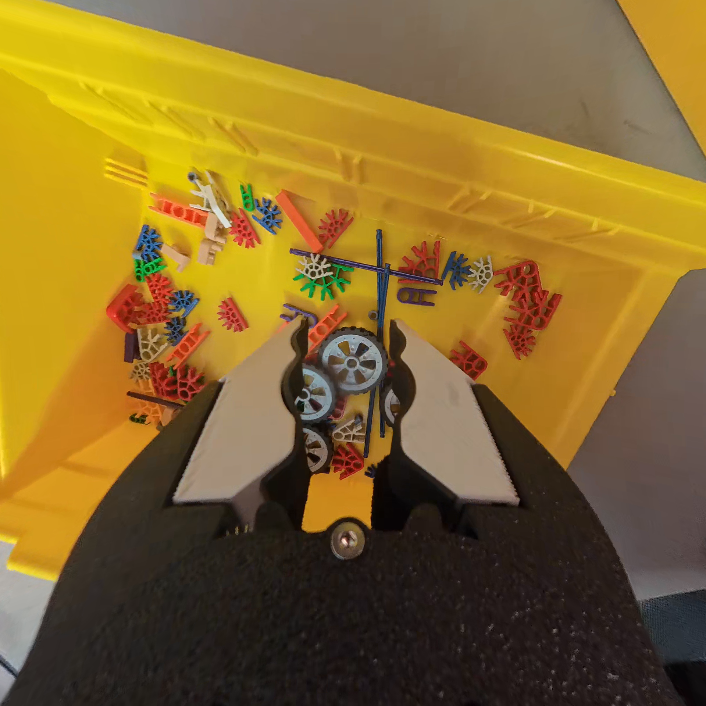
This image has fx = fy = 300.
Which has the larger depth value, the surface at column 704, row 256 or the surface at column 132, row 3? Answer: the surface at column 132, row 3
For the log: distance between the surface at column 463, row 23 and the surface at column 235, row 35? No need to be exact. Answer: approx. 5 inches
How far would I have to move to get from the surface at column 704, row 256 to the surface at column 562, row 35 in a straight line? No need to be exact. Answer: approx. 5 inches
